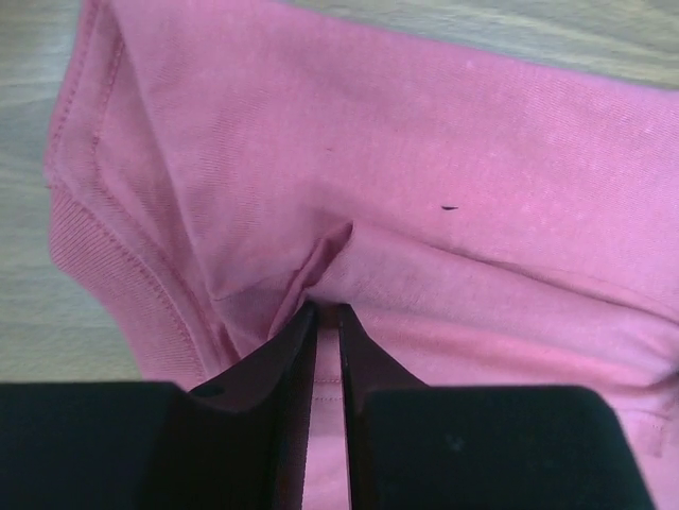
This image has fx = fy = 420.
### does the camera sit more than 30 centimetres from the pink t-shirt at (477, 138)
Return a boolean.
false

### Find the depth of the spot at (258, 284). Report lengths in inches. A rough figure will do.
Roughly 6 inches from the viewpoint.

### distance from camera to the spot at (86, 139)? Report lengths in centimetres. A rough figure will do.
Depth: 12 centimetres.

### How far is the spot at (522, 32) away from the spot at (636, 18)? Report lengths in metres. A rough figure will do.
About 0.04 metres, straight-line.

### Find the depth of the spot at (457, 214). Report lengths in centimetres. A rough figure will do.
Somewhere near 15 centimetres.

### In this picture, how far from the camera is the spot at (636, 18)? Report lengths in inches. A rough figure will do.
Roughly 6 inches from the viewpoint.

